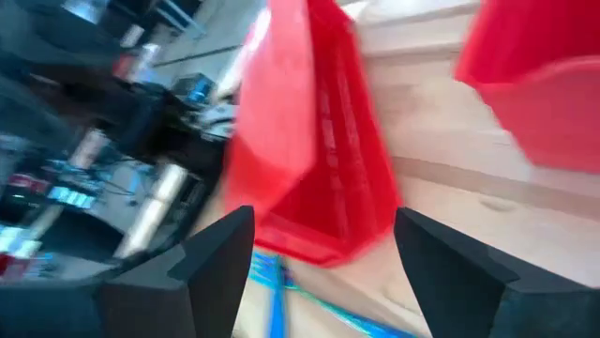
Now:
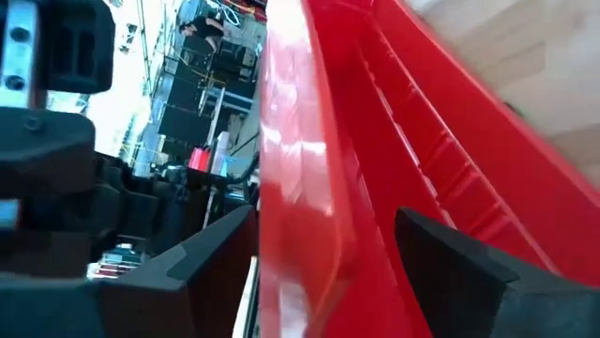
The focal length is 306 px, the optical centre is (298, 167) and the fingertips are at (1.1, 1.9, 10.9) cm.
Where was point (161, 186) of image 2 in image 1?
[140, 91]
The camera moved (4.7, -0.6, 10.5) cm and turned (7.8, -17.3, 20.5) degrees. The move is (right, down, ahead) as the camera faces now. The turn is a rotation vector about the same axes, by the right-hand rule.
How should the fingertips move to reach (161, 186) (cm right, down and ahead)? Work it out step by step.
Same point in image 1: (140, 91)
Lens distortion: small
Corrected for the turn = (140, 91) rotated by (-7.8, 17.3, -20.5) degrees = (236, 177)
Disparity in x = 236 - 161 = 75 px
Pixels from centre = 236 - 298 = -62 px
Depth = (focal length * move right - pixels from centre * move ahead) / disparity = (306 * 4.7 - (-62) * 10.5) / 75 = (1438.2 - (-651)) / 75 = 2089.2 / 75 = 27.9 cm
Right of the camera = (x - centre x) * depth / focal length = (161 - 298) * 27.9 / 306 = -12.5 cm
Down from the camera = (y - centre y) * depth / focal length = (186 - 167) * 27.9 / 306 = 1.7 cm
From the fingertips = (right, down, depth) - fingertips = (-12.5, 1.7, 27.9) - (1.1, 1.9, 10.9) = (-13.6, -0.2, 17.0) cm
Is that point where the fingertips would close? no
